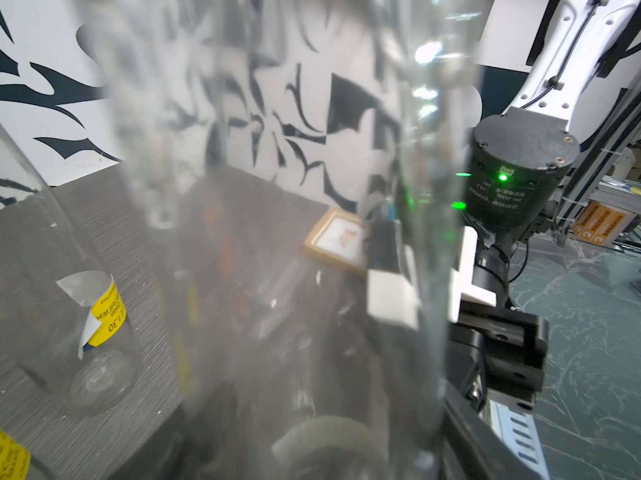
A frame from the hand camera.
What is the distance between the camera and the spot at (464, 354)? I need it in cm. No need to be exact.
Depth: 15 cm.
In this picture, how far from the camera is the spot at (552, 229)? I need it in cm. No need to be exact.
63 cm, roughly.
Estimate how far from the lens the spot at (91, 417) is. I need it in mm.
The depth is 254 mm.
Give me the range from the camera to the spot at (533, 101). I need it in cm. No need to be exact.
It's about 24 cm away.
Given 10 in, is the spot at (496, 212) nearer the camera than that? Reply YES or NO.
YES.
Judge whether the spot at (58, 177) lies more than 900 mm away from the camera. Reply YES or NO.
NO.
